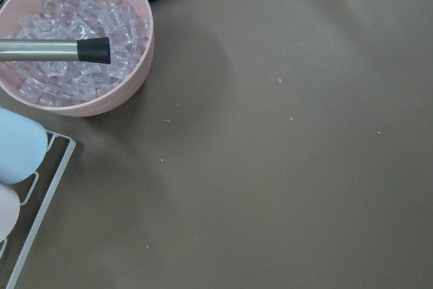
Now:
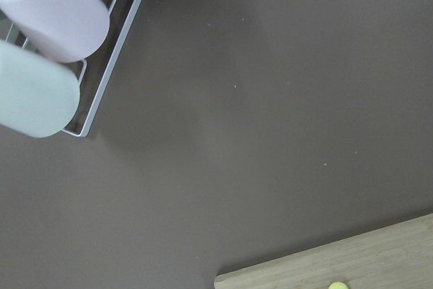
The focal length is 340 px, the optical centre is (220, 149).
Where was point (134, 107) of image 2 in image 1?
[52, 277]
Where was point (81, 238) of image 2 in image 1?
out of view
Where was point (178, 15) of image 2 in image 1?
[94, 186]
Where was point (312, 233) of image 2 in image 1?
out of view
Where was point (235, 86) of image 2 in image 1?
[148, 247]
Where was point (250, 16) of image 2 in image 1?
[158, 181]
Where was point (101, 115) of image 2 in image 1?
[20, 288]
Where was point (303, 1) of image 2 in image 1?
[203, 165]
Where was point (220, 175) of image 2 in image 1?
out of view
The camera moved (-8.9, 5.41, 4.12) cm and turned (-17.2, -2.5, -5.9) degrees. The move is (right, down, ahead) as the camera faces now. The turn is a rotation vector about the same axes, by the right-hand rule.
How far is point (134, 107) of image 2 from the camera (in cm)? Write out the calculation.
Match in image 1: (52, 277)
Lens distortion: small
Without the rotation = (52, 277) rotated by (17.2, 2.5, 5.9) degrees = (72, 153)
Shift in x = 72 - 134 = -62 px
Pixels from centre = 72 - 220 = -148 px
Depth = (focal length * move right - pixels from centre * move ahead) / shift = (340 * (-8.9) - (-148) * 4.12) / (-62) = (-3026 - (-609.76)) / (-62) = -2416.24 / (-62) = 39.0 cm
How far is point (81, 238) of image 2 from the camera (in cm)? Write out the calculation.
Match in image 1: out of view, so can't triangulate
Estimated depth ≈ 39.7 cm
